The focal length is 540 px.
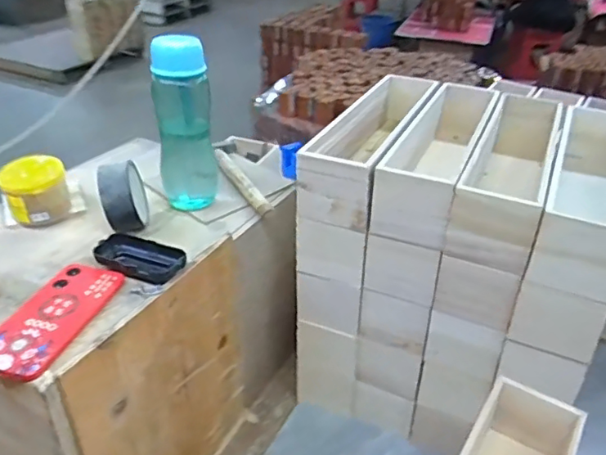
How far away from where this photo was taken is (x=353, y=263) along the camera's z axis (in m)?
0.744

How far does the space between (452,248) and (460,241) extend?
0.015m

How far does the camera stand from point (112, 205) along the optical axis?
27.45 inches

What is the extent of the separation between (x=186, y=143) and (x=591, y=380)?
2.542ft

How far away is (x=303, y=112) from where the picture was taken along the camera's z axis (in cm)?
204.5

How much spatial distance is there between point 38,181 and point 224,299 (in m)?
0.281

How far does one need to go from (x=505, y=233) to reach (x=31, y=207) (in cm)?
59.7

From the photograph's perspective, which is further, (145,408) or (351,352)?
(351,352)

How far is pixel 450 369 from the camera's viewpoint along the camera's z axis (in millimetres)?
753

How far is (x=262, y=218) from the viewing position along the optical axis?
778 millimetres

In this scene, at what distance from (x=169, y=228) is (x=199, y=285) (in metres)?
0.101

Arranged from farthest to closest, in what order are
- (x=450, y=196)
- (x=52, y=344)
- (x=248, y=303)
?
1. (x=248, y=303)
2. (x=450, y=196)
3. (x=52, y=344)

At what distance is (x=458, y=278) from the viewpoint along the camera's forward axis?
2.205 feet

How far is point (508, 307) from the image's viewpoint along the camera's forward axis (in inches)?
25.77

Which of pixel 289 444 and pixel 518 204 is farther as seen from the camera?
pixel 289 444

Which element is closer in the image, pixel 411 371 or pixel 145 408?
pixel 145 408

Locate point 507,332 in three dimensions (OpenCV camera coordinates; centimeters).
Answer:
(26.0, 13.4, 67.2)

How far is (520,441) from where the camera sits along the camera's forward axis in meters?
0.632

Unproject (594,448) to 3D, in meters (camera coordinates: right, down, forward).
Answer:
(0.482, 0.366, 0.867)

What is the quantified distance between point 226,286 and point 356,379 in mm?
267

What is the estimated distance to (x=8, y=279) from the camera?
2.172 feet

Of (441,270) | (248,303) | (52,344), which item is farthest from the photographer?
(248,303)

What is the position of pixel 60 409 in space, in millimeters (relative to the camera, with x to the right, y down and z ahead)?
(-238, 179, 550)
